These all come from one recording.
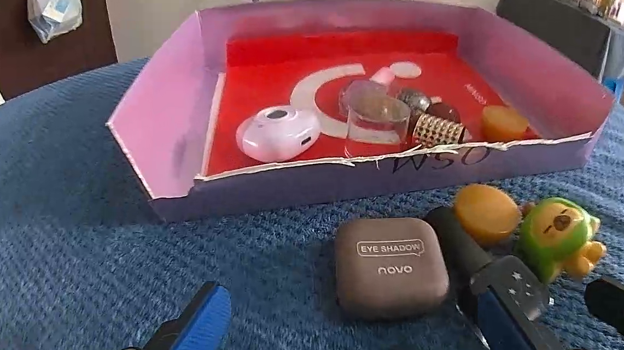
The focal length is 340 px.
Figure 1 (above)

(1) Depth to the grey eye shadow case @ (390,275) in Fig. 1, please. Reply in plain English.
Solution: I'd say 13.6 cm.
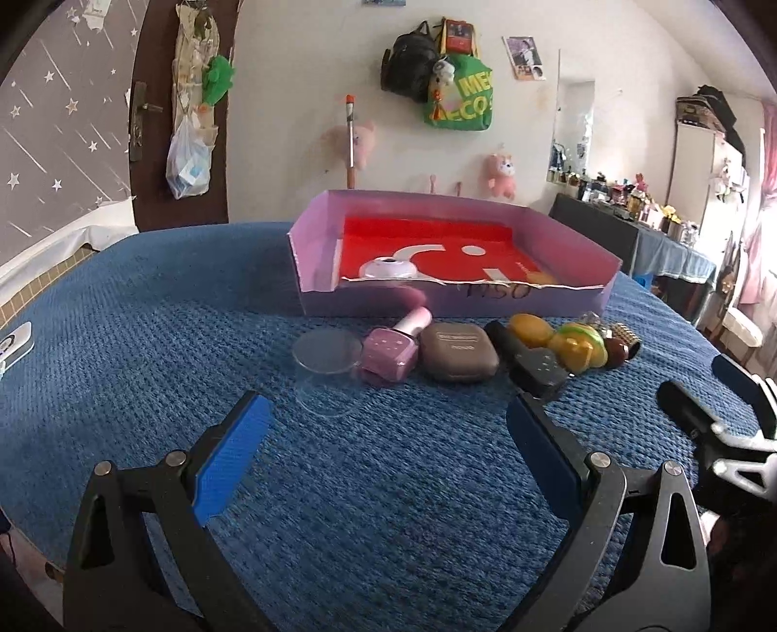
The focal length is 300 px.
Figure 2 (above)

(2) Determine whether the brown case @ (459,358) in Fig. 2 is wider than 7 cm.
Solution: no
